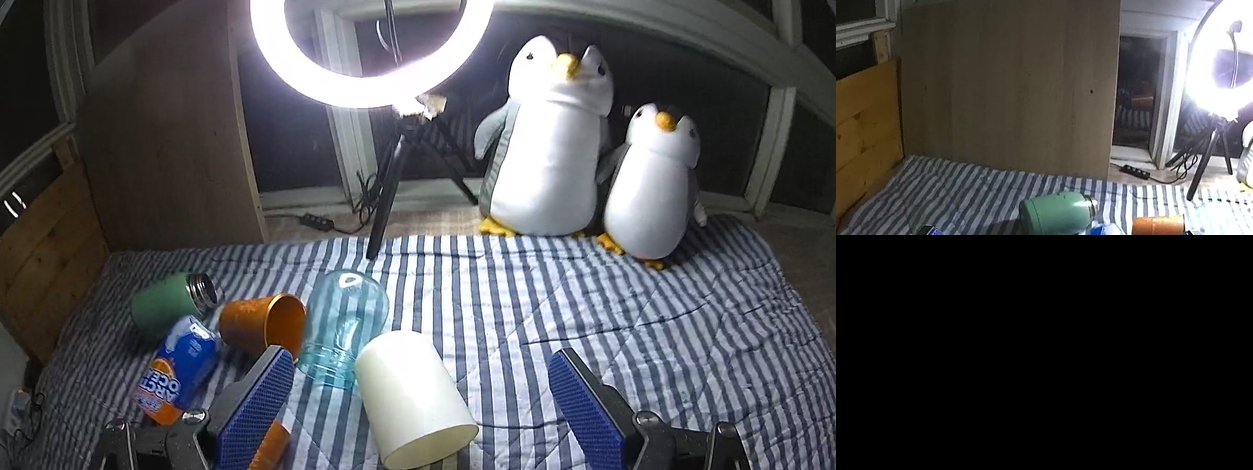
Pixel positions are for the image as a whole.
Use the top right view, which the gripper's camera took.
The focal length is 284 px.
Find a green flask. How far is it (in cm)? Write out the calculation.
Position in the image: (1058, 215)
Edge pixels: (1022, 224), (1096, 207)
Apparent span = √((1096 − 1022)² + (224 − 207)²) = 76 px
Actual span ≈ 13.0 cm
Depth = focal length × actual span / apparent span = 284 × 13.0 / 76 = 48.6 cm
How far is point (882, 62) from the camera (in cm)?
62.4
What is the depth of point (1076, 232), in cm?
46.3
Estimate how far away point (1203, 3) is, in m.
0.499
